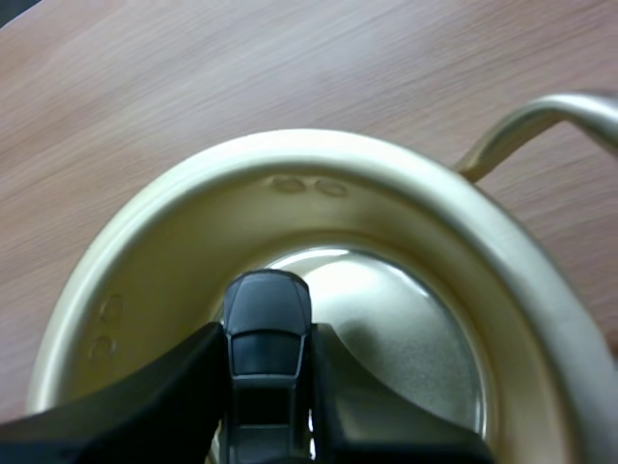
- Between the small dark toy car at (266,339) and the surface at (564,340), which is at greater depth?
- The small dark toy car at (266,339)
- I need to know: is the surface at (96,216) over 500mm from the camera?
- Nope
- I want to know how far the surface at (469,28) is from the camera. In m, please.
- 0.17m
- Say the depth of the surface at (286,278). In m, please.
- 0.11m
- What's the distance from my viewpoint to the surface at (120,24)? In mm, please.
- 261mm
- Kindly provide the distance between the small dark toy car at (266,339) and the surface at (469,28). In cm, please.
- 16cm
